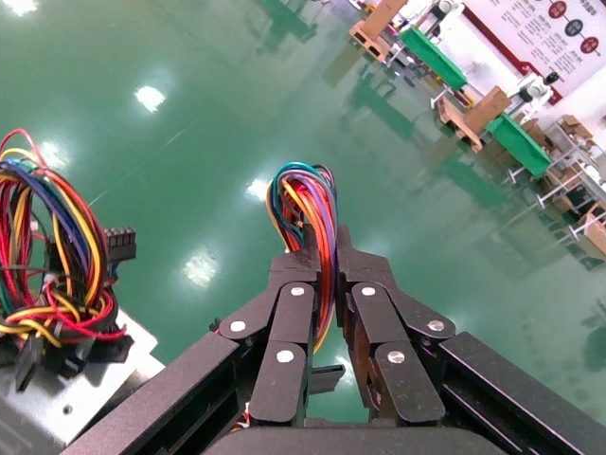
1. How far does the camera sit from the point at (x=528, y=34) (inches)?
197.7 in.
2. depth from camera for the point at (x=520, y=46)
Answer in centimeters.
509.4 cm.
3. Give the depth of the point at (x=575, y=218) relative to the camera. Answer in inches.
211.0 in.
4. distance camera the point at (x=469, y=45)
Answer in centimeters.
500.2 cm.
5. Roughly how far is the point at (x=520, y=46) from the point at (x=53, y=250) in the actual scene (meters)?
6.052 m.
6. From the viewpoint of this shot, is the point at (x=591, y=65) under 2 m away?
No.
